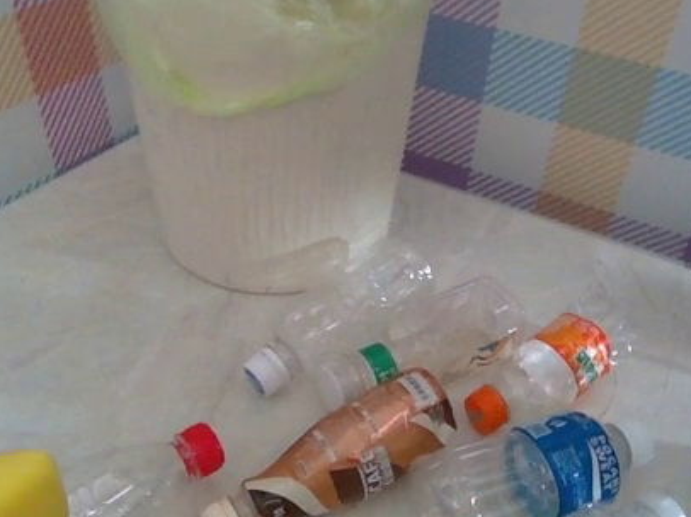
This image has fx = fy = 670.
If the image's left-right axis were reversed, which side of the brown-labelled bottle seen at (x=351, y=456) would the blue-labelled bottle seen at (x=555, y=461) be on: left or right?
Answer:
left
Which would a vertical shutter slit moving right-to-left across the frame expose last, the brown-labelled bottle seen at (x=351, y=456) or the blue-labelled bottle seen at (x=555, y=461)?
Answer:
the brown-labelled bottle
